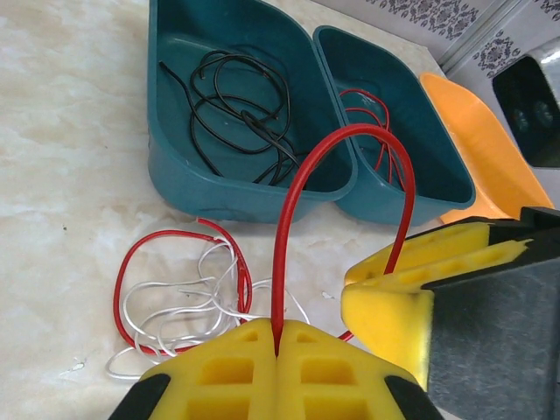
1. For this image, determine the depth of the point at (389, 110). (Unit: cm) Number only.
46.8
2. If I'm looking through this camera, how far away is the point at (452, 225) in cm? Number only.
15.4
3. At which pixel can you see any teal plastic trays, and how far away, in cm? It may not be in the frame, in which case answer "unknown".
(185, 188), 22.2 centimetres
4. Estimate the camera's range to the cream marble-patterned tabletop at (70, 131). (Unit: cm) Number only. It may not be in the frame, in which case answer "unknown".
25.2
